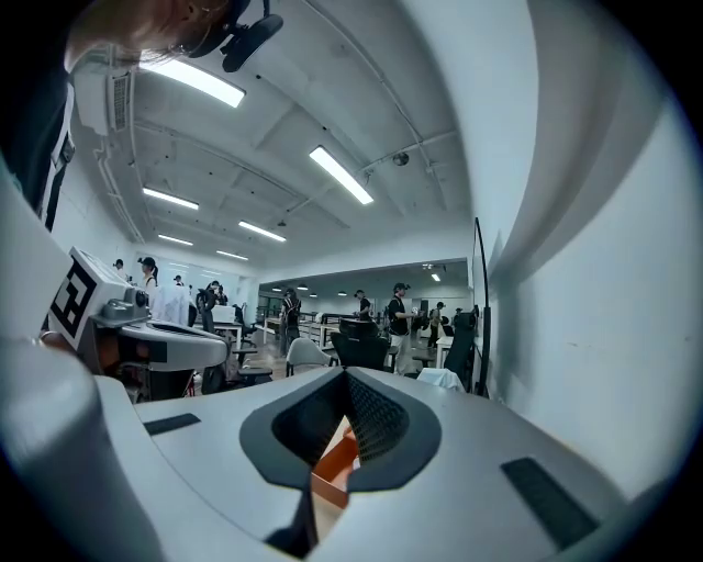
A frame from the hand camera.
(1) Need depth of point (254, 158) from the camera. In feet, please. Round it.
Solution: Somewhere near 7 ft.
(2) What depth does the camera see point (420, 189) at, in feet? Round it.
Solution: About 9 ft from the camera.
(3) What is the depth value of point (327, 226), in feet? Round it.
Solution: About 15 ft from the camera.
(4) how far is point (223, 313) from point (420, 189) in real life
In feet, please. Round it.
Solution: About 13 ft, straight-line.
(5) Quick one: depth of point (223, 313), in feet? Round it.
Solution: I'd say 7 ft.
(6) how far away is point (242, 143) from the camera in this shot
In feet, please. Round it.
Solution: Roughly 6 ft from the viewpoint.
(7) Could you estimate how far point (330, 186) is from the camera, in feet? Round it.
Solution: It's 9 ft away.
(8) From the camera, how far is point (489, 227), in feet? Round it.
Solution: 4 ft from the camera.
